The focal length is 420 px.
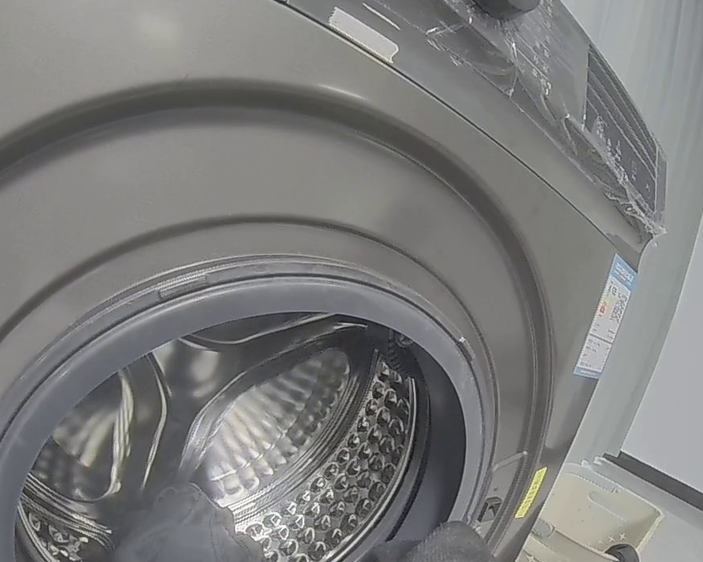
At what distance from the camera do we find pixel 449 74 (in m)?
0.184

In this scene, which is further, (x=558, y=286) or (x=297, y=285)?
(x=558, y=286)

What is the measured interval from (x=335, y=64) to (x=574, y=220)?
19.2 cm

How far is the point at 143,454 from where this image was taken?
428mm

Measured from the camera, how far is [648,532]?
585 mm

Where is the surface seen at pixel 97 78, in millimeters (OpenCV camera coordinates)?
(-83, -67, 122)

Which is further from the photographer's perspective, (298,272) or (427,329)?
(427,329)

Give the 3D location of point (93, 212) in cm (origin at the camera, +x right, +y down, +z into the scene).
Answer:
(-9.1, -2.6, 13.7)

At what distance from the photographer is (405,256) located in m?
0.213

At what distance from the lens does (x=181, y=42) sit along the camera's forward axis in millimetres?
131

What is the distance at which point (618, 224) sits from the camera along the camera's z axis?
0.972 ft

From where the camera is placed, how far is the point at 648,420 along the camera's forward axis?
1.884 m

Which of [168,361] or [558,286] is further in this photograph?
[168,361]

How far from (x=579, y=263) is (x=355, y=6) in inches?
8.91

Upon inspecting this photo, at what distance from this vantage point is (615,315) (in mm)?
335

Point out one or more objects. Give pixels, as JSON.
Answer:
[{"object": "perforated steel drum", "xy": [335, 435]}]

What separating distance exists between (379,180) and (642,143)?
0.857 ft
